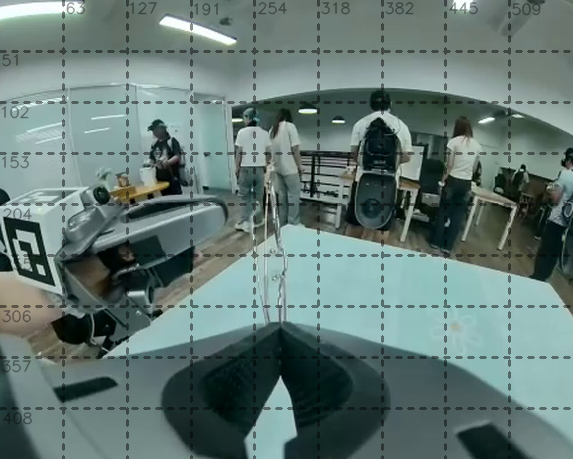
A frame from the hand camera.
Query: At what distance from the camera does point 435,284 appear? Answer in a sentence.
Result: I'd estimate 44.4 centimetres.
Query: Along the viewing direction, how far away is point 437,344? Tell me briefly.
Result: Close to 28.4 centimetres.
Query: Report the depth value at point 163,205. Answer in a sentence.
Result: It's 16.7 centimetres away.
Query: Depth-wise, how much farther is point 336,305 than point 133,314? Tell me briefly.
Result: 26.8 centimetres, approximately.
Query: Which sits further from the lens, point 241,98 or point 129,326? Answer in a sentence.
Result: Point 241,98 is the more distant one.
